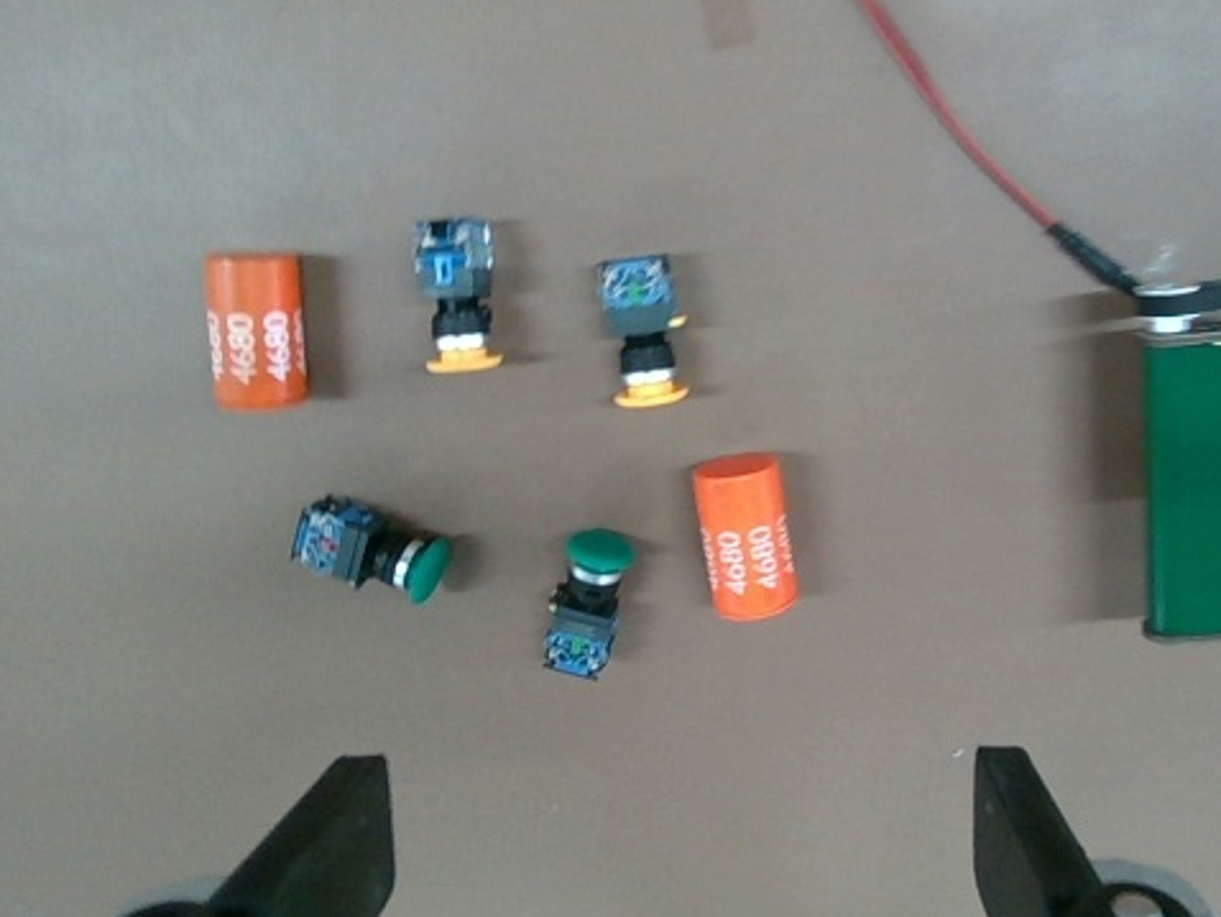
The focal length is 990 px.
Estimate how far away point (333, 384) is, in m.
0.556
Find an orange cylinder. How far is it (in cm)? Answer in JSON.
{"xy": [752, 586], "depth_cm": 52.6}
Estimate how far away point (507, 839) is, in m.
0.616
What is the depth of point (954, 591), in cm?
57.1
